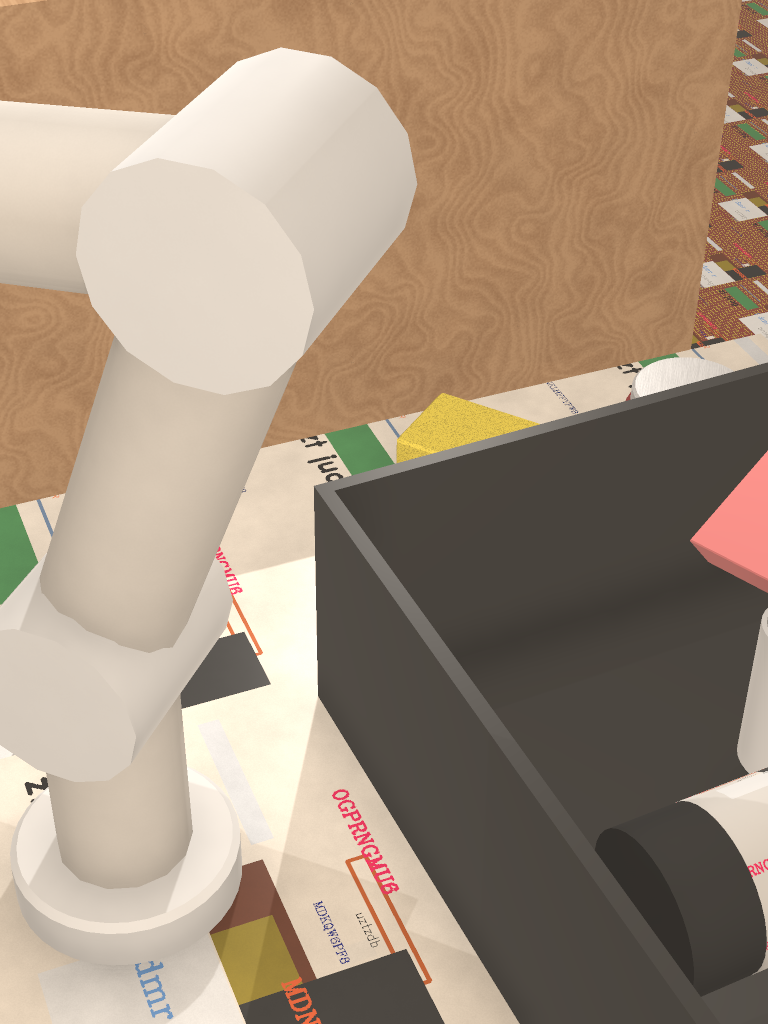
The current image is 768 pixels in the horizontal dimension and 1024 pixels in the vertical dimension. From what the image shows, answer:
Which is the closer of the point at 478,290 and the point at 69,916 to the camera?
the point at 69,916

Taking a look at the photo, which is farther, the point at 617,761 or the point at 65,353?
the point at 65,353

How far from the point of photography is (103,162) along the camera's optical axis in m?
0.636

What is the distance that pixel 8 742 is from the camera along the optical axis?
2.725 ft

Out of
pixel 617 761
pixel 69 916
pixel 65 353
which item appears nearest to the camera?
pixel 69 916

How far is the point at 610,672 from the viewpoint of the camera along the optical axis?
1.087 meters

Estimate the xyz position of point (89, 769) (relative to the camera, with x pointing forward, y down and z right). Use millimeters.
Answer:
(818, 126, -144)

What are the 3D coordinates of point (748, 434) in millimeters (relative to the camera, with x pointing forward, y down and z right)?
(1092, -51, 239)

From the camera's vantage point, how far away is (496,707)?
1061 millimetres

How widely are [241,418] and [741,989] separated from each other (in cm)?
44.0

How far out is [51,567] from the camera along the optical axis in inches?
30.78

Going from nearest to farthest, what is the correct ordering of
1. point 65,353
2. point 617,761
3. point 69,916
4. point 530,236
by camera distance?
1. point 69,916
2. point 617,761
3. point 65,353
4. point 530,236

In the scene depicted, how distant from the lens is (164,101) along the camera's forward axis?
120.9 centimetres

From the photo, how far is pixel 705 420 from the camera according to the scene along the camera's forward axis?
1.066 meters

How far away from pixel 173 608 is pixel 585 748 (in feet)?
1.158

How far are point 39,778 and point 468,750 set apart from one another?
12.04 inches

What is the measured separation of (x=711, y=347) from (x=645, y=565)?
342mm

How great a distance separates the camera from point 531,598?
3.585 feet

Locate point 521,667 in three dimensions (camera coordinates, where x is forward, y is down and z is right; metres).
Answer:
(1.090, 0.102, 0.090)

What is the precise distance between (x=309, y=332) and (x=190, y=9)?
2.111ft

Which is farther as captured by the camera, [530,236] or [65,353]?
[530,236]

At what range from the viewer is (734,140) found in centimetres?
377.0

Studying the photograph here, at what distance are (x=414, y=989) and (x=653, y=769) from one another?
217 millimetres
